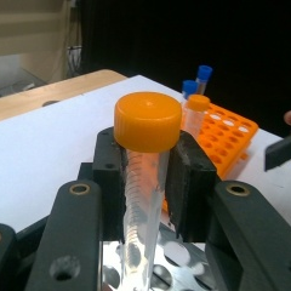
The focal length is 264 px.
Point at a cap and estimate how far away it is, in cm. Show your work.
Pixel: (148, 121)
Edge pixels: (114, 121), (181, 121)
Apparent size = 181 - 114 = 67 px
Real size ≈ 2.2 cm
Depth = focal length × real size / apparent size = 264 × 2.2 / 67 = 8.7 cm
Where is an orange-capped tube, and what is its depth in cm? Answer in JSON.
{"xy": [196, 103], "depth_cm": 25.7}
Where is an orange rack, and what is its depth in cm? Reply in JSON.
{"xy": [228, 130], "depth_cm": 38.8}
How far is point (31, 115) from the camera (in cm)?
42.8
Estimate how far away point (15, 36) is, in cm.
156.8
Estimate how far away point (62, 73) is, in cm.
189.6
